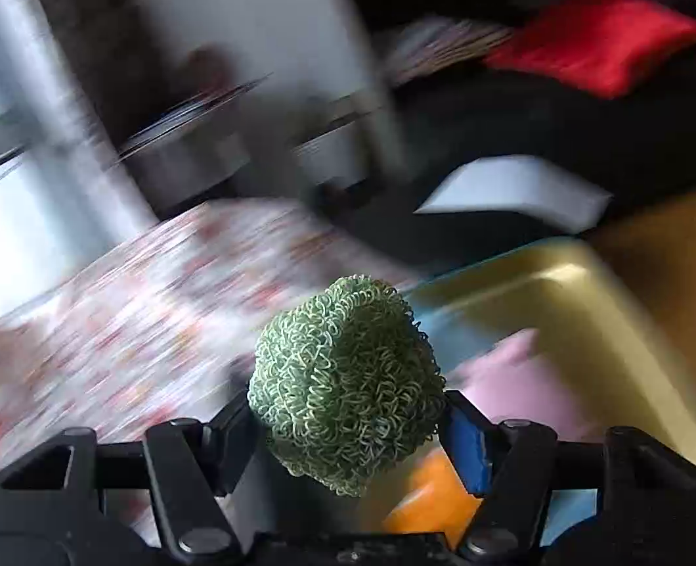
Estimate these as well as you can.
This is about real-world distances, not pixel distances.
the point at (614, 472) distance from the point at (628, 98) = 0.990 m
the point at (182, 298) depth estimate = 0.561 m
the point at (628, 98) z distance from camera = 0.819 m
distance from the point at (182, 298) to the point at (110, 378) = 0.129 m
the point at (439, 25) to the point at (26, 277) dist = 1.484 m
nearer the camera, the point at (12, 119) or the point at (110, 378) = the point at (110, 378)
